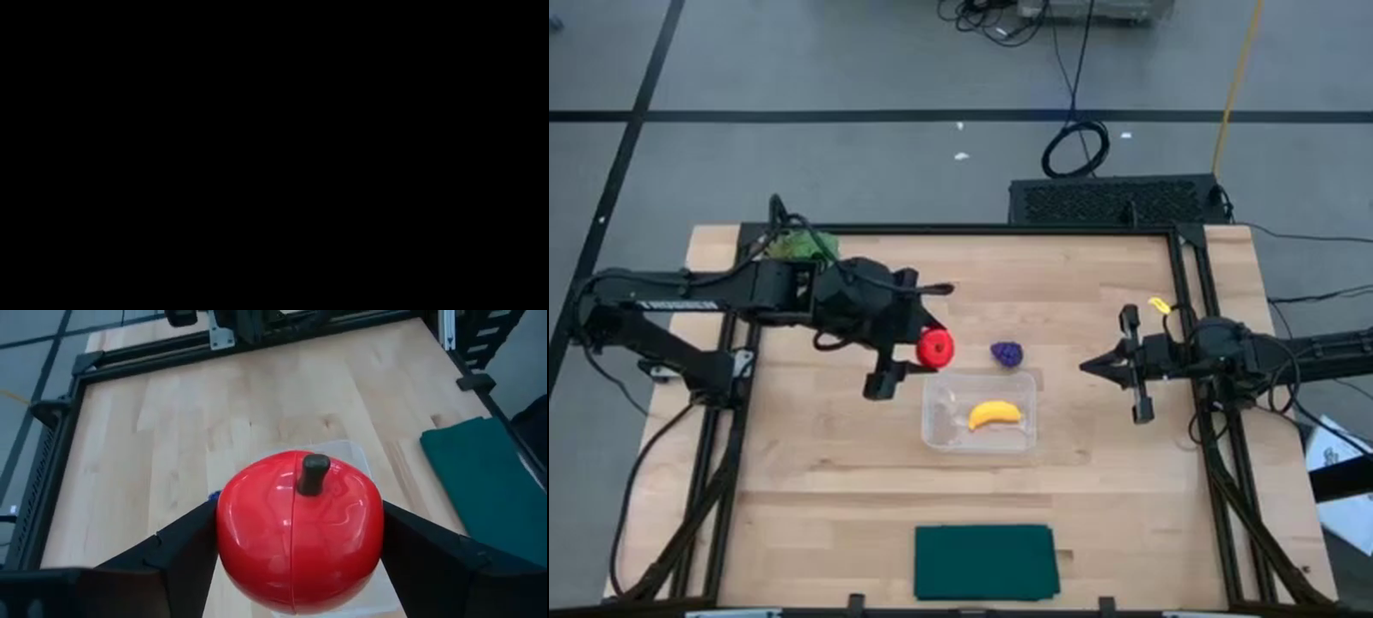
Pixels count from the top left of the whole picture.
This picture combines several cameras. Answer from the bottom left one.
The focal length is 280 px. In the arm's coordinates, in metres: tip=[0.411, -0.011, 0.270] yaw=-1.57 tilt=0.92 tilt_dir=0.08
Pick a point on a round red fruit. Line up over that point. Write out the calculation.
Round red fruit: at (299, 528)
Where the gripper would land: (301, 515)
Error right in the image ≈ 0.000 m
Error up in the image ≈ -0.016 m
Image right, in the arm's axes = (cos(yaw), sin(yaw)) = (cos(-1.57), sin(-1.57)) = (0.001, -1.000)
Image up, in the arm's axes = (-sin(yaw), cos(yaw)) = (1.000, 0.001)
Move = error right × image right + error up × image up = 0.000 × (0.001, -1.000) + (-0.016) × (1.000, 0.001) = (-0.016, 0.000) m
Target = tip + move = (0.411, -0.011) + (-0.016, 0.000) = (0.395, -0.011) m
Distance to move = √((-0.016)² + 0.000²) = 0.016 m
Lined up before moving (within 0.02 m)? 0.016 < 0.02, so yes
